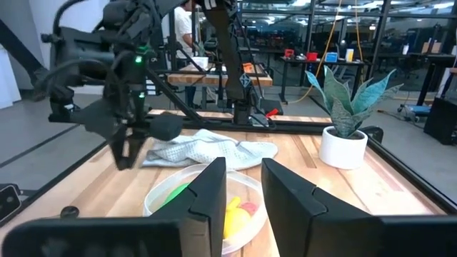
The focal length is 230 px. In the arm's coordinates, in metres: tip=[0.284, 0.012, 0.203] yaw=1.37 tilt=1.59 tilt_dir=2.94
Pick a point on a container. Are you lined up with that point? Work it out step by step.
Container: at (243, 185)
Spot straight below the gripper: below the picture
Error right in the picture ≈ 0.026 m
Error up in the picture ≈ 0.259 m
Picture right, in the arm's axes = (cos(yaw), sin(yaw)) = (cos(1.37), sin(1.37)) = (0.199, 0.980)
Picture up, in the arm's axes = (-sin(yaw), cos(yaw)) = (-0.980, 0.199)
Move = error right × picture right + error up × picture up = 0.026 × (0.199, 0.980) + 0.259 × (-0.980, 0.199) = (-0.249, 0.077) m
Target = tip + move = (0.284, 0.012) + (-0.249, 0.077) = (0.035, 0.089) m
Distance to move = √((-0.249)² + 0.077²) = 0.261 m
Lined up (within 0.02 m)? 0.261 ≥ 0.02, so no
